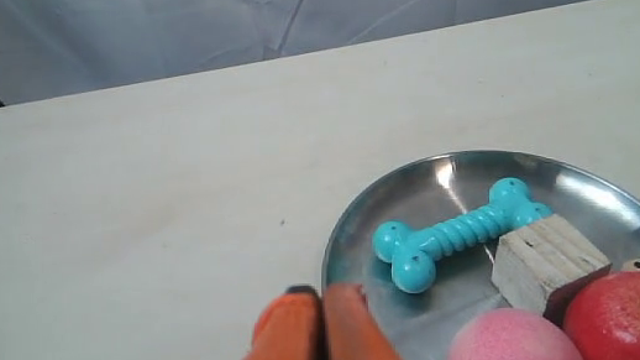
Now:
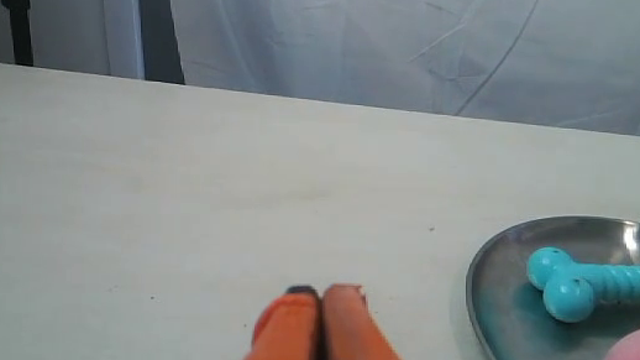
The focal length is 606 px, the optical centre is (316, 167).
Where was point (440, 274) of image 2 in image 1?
[298, 277]
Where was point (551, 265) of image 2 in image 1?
[393, 241]
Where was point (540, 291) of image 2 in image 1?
[388, 264]
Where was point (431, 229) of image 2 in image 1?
[281, 223]
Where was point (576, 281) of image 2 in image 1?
[415, 258]
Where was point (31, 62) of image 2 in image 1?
out of view
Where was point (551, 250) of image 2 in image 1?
[390, 226]
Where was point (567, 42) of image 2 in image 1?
out of view
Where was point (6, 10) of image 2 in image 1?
out of view
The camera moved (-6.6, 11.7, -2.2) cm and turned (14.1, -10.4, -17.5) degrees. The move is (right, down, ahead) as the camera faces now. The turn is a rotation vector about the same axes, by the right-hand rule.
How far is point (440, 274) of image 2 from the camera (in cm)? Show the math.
In image 1: (298, 277)
Lens distortion: small
Without the rotation = (298, 277) rotated by (-14.1, 10.4, 17.5) degrees = (351, 447)
Disparity in y = 447 - 274 = 173 px
Pixels from centre = 447 - 167 = 280 px
Depth = (focal length · move down - pixels from centre · move ahead) / disparity = (606 · 11.7 - 280 · (-2.2)) / 173 = (7090.2 - (-616)) / 173 = 7706.2 / 173 = 44.5 cm
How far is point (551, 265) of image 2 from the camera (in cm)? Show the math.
In image 1: (393, 241)
Lens distortion: small
Without the rotation = (393, 241) rotated by (-14.1, 10.4, 17.5) degrees = (463, 445)
Disparity in y = 445 - 265 = 180 px
Pixels from centre = 445 - 167 = 278 px
Depth = (focal length · move down - pixels from centre · move ahead) / disparity = (606 · 11.7 - 278 · (-2.2)) / 180 = (7090.2 - (-611.6)) / 180 = 7701.8 / 180 = 42.8 cm
